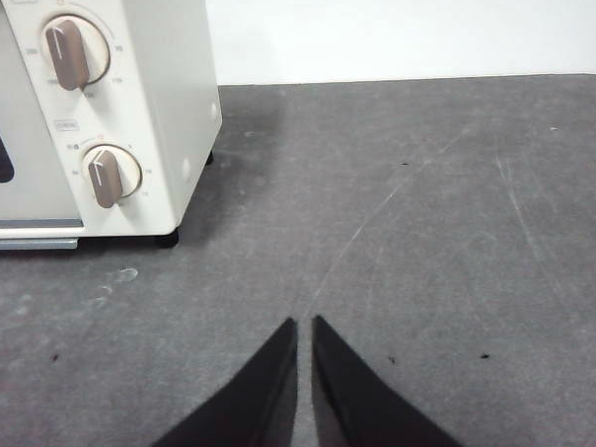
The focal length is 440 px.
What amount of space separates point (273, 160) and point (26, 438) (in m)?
0.324

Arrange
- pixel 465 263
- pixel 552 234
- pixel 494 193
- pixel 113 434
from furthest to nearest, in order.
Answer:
pixel 494 193, pixel 552 234, pixel 465 263, pixel 113 434

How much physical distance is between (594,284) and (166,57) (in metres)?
0.324

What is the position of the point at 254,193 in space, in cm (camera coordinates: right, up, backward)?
(-4.1, 2.8, -41.2)

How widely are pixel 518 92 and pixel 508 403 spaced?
519 millimetres

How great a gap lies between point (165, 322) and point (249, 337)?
56 millimetres

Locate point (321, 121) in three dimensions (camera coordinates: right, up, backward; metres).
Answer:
(0.029, 0.127, -0.555)

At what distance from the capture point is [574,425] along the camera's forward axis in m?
0.218

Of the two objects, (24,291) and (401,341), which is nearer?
(401,341)

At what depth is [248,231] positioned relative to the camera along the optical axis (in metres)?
0.364

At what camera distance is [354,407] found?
76 mm

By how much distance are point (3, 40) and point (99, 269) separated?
158 millimetres

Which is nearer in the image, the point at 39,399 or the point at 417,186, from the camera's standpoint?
the point at 39,399

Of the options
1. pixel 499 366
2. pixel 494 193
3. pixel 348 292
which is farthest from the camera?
pixel 494 193

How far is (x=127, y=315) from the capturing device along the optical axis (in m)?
0.289

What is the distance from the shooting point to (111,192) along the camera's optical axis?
277 mm

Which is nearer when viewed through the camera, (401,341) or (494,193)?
(401,341)

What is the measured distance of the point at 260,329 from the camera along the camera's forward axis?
0.276m

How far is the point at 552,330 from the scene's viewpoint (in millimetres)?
268

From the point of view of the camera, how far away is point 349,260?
0.328 metres

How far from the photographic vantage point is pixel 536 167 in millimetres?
438

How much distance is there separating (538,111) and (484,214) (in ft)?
0.900

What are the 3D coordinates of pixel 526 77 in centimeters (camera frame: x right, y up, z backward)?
(34.7, 22.2, -67.7)
